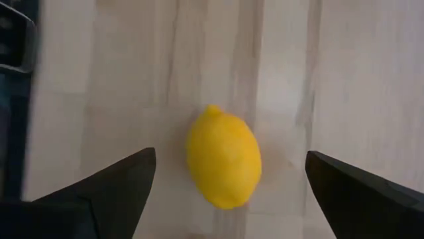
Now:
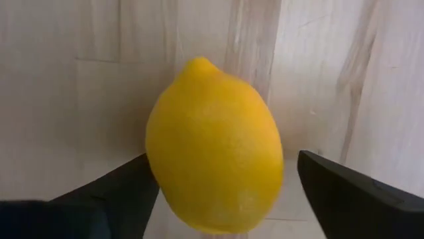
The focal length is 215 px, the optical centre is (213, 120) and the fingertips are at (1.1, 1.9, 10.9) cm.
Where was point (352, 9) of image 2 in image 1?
[299, 77]
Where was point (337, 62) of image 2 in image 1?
[294, 106]
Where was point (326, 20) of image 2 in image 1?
[285, 82]
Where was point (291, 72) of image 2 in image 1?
[267, 113]
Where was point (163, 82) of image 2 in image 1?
[190, 119]
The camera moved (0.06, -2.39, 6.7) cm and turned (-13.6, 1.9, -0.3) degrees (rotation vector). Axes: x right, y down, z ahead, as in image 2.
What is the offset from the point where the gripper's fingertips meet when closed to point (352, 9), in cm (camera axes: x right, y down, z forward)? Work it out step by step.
Same point in image 1: (299, 77)
Lens distortion: small
With the camera's turn undone = (299, 77) rotated by (13.6, -1.9, 0.3) degrees = (298, 22)
Shift in x = 298 - 352 = -54 px
Pixels from centre = 298 - 213 = 85 px
Depth = (focal length * move right - pixels from centre * move ahead) / shift = (215 * 0.06 - 85 * 6.7) / (-54) = (12.9 - 569.5) / (-54) = -556.6 / (-54) = 10.3 cm
Right of the camera ~ 6.8 cm
Down from the camera ~ -5.4 cm
Offset = (right, down, depth) - fingertips = (6.8, -5.4, 10.3) - (1.1, 1.9, 10.9) = (5.7, -7.3, -0.6) cm
Is that point where the fingertips would close? no
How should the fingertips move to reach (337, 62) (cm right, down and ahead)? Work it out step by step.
Same point in image 1: (294, 106)
Lens distortion: small
With the camera's turn undone = (294, 106) rotated by (13.6, -1.9, 0.3) degrees = (290, 54)
Shift in x = 290 - 337 = -47 px
Pixels from centre = 290 - 213 = 77 px
Depth = (focal length * move right - pixels from centre * move ahead) / shift = (215 * 0.06 - 77 * 6.7) / (-47) = (12.9 - 515.9) / (-47) = -503 / (-47) = 10.7 cm
Right of the camera = (x - centre x) * depth / focal length = (337 - 213) * 10.7 / 215 = 6.2 cm
Down from the camera = (y - centre y) * depth / focal length = (62 - 120) * 10.7 / 215 = -2.9 cm
Offset = (right, down, depth) - fingertips = (6.2, -2.9, 10.7) - (1.1, 1.9, 10.9) = (5.1, -4.8, -0.2) cm
Is that point where the fingertips would close? no
